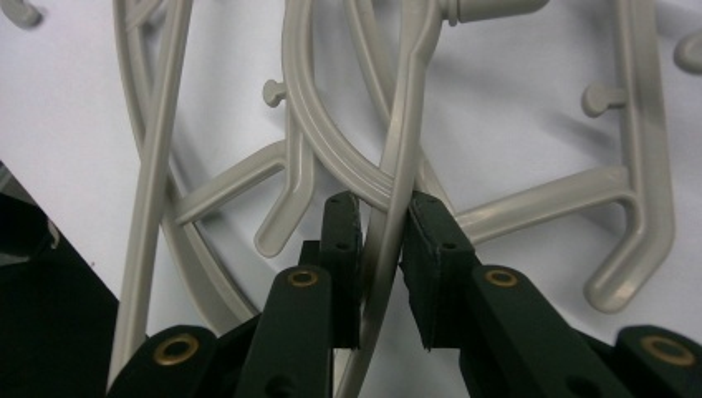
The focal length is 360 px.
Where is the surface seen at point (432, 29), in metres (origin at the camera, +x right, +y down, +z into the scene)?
(0.021, -0.043, 0.091)

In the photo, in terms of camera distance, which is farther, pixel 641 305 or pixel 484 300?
pixel 641 305

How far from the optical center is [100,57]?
181 mm

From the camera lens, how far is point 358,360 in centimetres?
9.0

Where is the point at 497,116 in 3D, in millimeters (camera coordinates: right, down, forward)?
(51, -28, 124)

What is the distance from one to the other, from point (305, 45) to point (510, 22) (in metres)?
0.077

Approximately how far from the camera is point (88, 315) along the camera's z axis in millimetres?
218

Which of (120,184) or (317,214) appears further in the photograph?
(120,184)

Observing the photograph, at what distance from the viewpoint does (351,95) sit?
140 mm

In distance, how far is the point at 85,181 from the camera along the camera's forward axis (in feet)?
0.544

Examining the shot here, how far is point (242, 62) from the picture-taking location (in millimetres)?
157

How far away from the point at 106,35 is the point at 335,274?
191 millimetres

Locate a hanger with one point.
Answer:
[414, 83]

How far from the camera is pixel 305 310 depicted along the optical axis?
6.1cm

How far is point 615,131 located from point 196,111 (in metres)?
0.159

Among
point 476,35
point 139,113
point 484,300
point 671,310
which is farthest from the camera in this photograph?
point 139,113

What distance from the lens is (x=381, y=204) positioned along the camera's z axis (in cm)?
9.1
